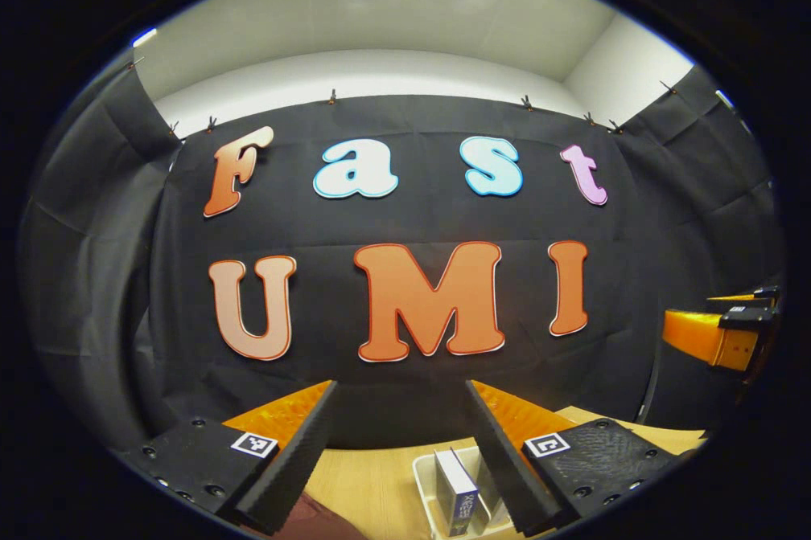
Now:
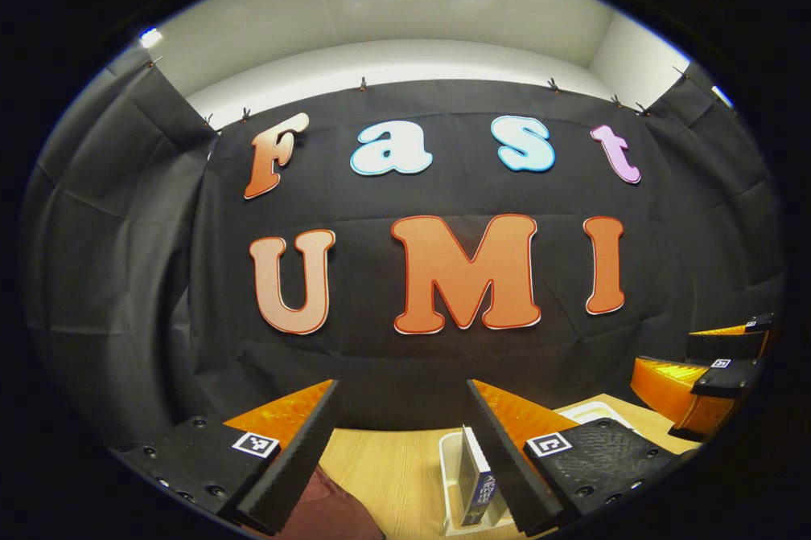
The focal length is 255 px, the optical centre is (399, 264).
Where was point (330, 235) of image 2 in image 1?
[290, 262]
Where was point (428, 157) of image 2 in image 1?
[394, 179]
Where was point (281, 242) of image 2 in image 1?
[241, 266]
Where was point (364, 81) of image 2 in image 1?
[333, 94]
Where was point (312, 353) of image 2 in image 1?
[277, 378]
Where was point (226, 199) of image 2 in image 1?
[186, 216]
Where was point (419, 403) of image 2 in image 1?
[387, 426]
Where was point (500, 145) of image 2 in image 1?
[468, 168]
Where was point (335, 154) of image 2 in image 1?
[299, 173]
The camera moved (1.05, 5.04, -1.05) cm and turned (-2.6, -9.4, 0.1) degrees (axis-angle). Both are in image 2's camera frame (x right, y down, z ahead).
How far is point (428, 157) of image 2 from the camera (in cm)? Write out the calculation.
Match in image 1: (394, 179)
Lens distortion: too large to triangulate
Depth ≈ 67.0 cm
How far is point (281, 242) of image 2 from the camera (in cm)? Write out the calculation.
Match in image 1: (241, 266)
Lens distortion: too large to triangulate
Depth ≈ 69.4 cm
